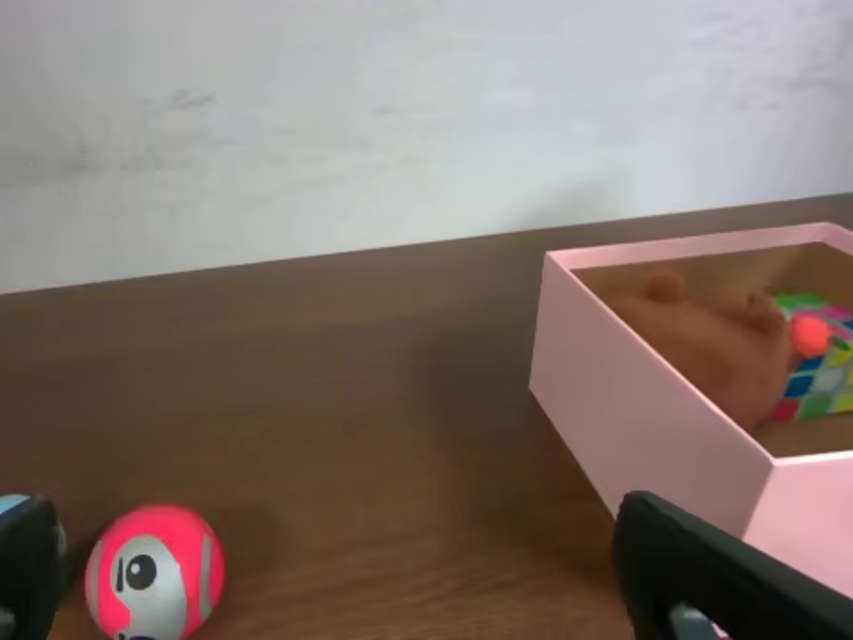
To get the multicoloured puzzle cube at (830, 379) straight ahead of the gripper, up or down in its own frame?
Down.
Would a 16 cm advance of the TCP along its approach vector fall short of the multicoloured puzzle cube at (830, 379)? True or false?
True.
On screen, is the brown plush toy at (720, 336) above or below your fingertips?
Above.
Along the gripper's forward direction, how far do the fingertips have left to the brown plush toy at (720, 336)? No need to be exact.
About 19 cm.
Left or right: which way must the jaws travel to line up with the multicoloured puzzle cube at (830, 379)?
Right.
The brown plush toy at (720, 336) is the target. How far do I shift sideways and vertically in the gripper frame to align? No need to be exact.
Right: 19 cm, down: 7 cm.
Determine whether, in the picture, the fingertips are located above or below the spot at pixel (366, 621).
Above.
